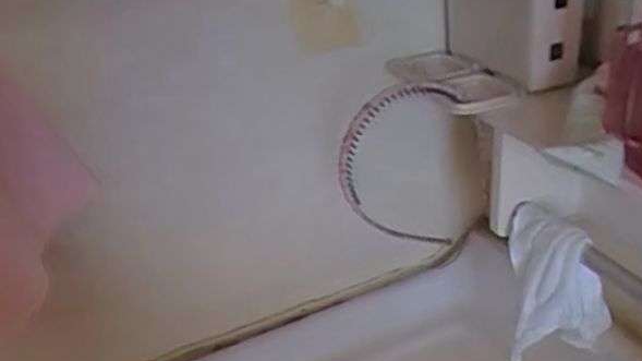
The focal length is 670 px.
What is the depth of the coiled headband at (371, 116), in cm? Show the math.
Endpoints: (400, 82), (401, 238)
True size ≈ 12.9 cm
Size in the image = sqrt((401 - 400)^2 + (238 - 82)^2) = 156 px
Depth = focal length * true size / size in the image = 670 * 12.9 / 156 = 55.4 cm
